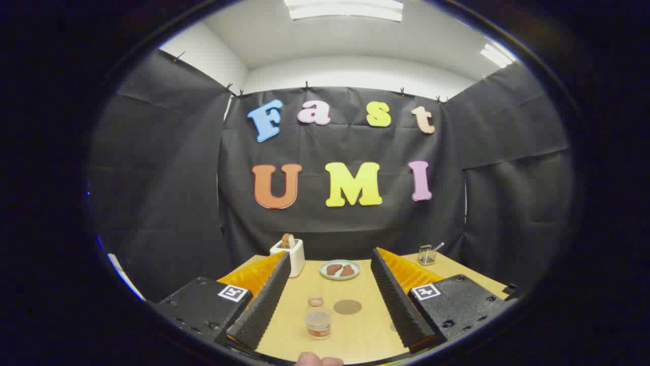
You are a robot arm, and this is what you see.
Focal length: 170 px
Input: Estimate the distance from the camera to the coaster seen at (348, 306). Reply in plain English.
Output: Along the camera's viewing axis, the coaster seen at (348, 306) is 0.424 m out.
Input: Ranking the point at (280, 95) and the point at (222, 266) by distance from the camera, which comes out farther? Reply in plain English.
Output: When the point at (280, 95) and the point at (222, 266) are compared by camera distance, the farther is the point at (280, 95).
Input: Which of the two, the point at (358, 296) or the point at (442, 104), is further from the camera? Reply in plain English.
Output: When the point at (358, 296) and the point at (442, 104) are compared by camera distance, the farther is the point at (442, 104).
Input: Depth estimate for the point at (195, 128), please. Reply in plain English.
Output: The point at (195, 128) appears at a camera distance of 0.741 m.
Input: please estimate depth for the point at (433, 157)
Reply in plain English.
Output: The point at (433, 157) is at a depth of 1.046 m.
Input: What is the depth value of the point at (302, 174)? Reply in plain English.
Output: The range from the camera to the point at (302, 174) is 1.015 m.
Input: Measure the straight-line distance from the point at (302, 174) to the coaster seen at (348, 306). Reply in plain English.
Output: The distance separating the point at (302, 174) and the coaster seen at (348, 306) is roughly 0.847 m.
